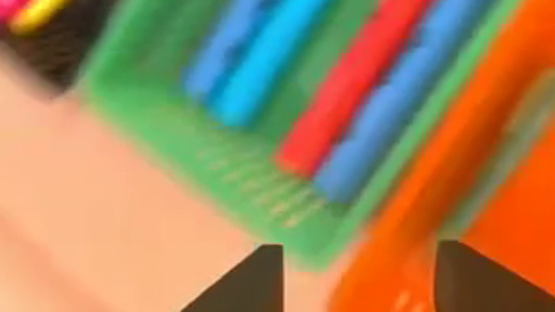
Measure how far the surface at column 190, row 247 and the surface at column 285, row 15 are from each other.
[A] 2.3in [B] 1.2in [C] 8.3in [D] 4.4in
D

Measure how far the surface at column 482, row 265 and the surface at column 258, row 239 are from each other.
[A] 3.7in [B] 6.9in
B

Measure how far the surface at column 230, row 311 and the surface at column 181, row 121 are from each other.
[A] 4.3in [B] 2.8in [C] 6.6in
C

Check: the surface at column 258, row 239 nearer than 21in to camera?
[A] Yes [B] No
A

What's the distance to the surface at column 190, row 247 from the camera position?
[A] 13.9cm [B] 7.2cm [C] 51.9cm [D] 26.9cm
D

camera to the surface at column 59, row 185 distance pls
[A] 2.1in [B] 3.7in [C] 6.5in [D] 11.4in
D

